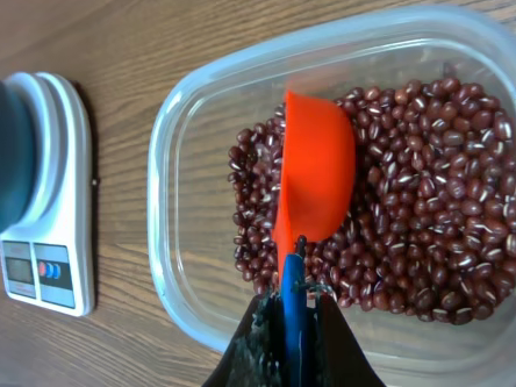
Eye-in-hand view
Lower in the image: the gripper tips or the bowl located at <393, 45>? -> the gripper tips
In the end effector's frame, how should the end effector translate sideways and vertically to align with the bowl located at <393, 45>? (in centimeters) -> right by 2.7 cm / up by 5.9 cm
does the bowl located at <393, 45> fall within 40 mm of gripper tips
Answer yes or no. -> no
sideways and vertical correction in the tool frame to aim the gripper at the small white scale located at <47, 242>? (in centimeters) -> left by 23.4 cm / down by 12.2 cm
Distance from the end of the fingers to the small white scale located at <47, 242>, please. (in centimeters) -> approximately 33.6 cm
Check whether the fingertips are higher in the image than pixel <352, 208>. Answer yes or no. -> no
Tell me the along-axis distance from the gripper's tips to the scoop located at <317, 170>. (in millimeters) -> approximately 59 mm
